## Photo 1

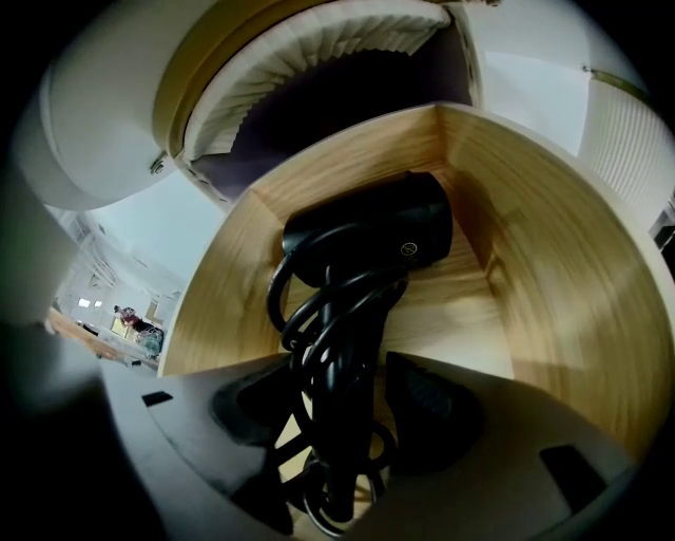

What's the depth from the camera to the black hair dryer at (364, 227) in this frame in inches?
3.7 inches
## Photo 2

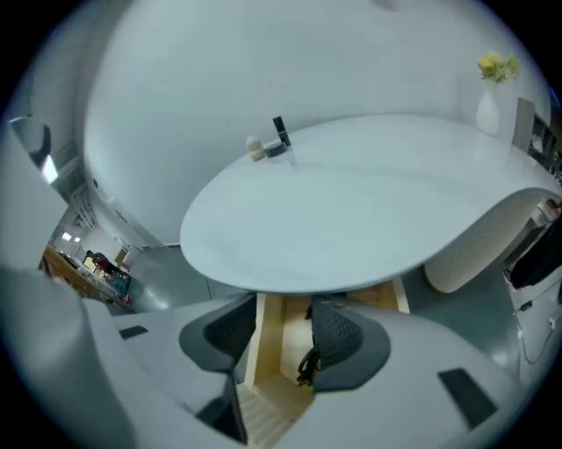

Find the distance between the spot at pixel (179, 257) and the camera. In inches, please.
67.7 inches
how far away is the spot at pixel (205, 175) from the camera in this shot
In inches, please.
29.4 inches
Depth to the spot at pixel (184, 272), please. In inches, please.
58.6 inches
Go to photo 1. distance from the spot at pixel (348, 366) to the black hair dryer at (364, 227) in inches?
2.9 inches
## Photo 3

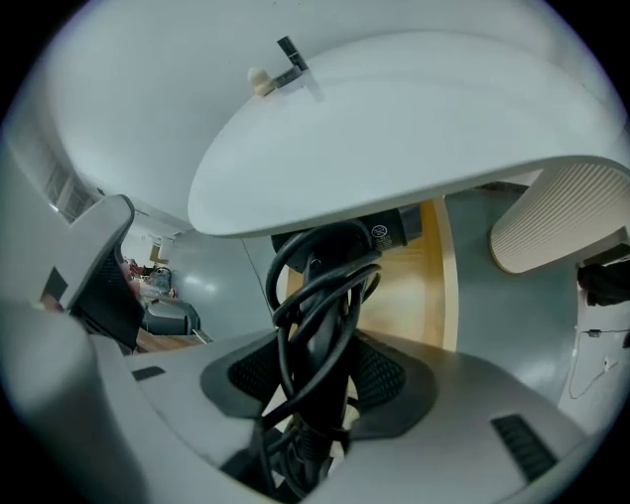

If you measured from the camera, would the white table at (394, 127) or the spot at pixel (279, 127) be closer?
the white table at (394, 127)
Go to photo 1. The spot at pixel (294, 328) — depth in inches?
2.9 inches
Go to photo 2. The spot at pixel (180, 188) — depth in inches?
33.9 inches
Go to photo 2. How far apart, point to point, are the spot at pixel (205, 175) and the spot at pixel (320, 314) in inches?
36.6 inches
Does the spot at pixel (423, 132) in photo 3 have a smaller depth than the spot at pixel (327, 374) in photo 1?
yes
